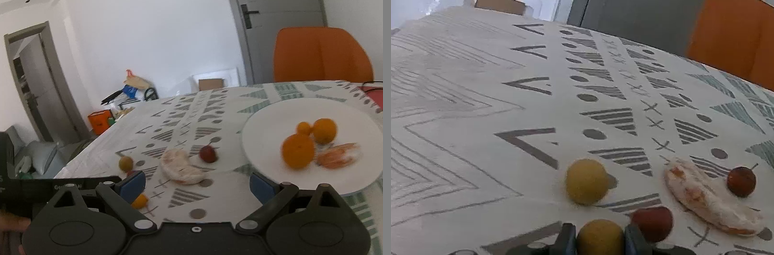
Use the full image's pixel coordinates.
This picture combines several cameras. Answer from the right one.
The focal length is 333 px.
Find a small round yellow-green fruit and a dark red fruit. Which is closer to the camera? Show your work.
Small round yellow-green fruit: at (600, 246), depth: about 13.3 cm
Dark red fruit: at (653, 222), depth: about 18.3 cm
Depths: 13.3 < 18.3
Answer: small round yellow-green fruit
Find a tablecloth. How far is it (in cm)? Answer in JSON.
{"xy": [426, 131], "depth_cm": 19.9}
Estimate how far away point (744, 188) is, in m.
0.26
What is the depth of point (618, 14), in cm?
160.7
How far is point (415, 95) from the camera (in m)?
0.23
